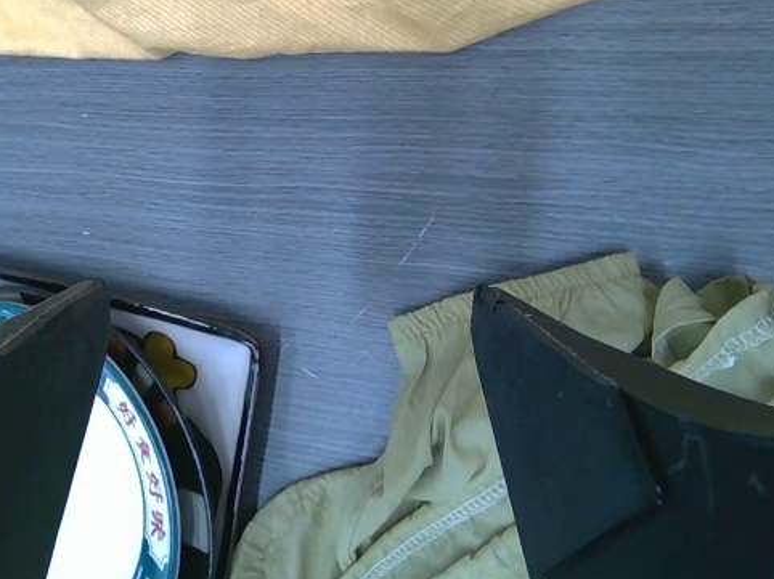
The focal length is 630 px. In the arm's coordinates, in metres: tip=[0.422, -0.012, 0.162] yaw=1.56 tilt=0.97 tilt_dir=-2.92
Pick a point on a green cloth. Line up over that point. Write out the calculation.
Green cloth: at (411, 530)
Going straight down, the gripper lands at: (393, 280)
Error right in the picture ≈ 0.010 m
Error up in the picture ≈ -0.104 m
Picture right, in the arm's axes = (cos(yaw), sin(yaw)) = (cos(1.56), sin(1.56)) = (0.011, 1.000)
Picture up, in the arm's axes = (-sin(yaw), cos(yaw)) = (-1.000, 0.011)
Move = error right * picture right + error up * picture up = 0.010 * (0.011, 1.000) + (-0.104) * (-1.000, 0.011) = (0.104, 0.009) m
Goal = tip + move = (0.422, -0.012) + (0.104, 0.009) = (0.526, -0.003) m
Distance to move = sqrt(0.104^2 + 0.009^2) = 0.104 m
Lined up to begin with (within 0.02 m)? 0.104 >= 0.02, so no
